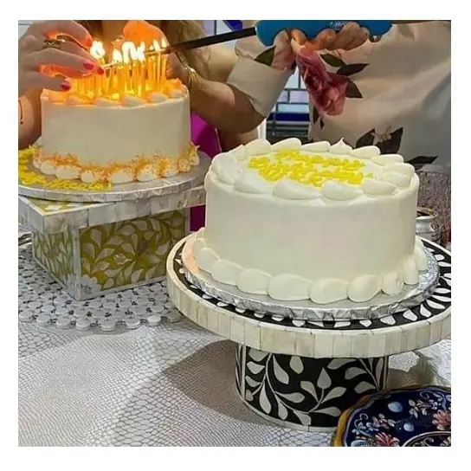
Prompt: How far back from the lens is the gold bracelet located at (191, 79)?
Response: 168.5 centimetres

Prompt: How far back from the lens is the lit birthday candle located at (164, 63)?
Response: 158.9 centimetres

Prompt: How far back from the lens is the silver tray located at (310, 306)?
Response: 119.5 centimetres

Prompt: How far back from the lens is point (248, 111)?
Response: 176.2 centimetres

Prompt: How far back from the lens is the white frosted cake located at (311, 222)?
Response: 120.7 centimetres

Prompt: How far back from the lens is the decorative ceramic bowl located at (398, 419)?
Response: 121.3 centimetres

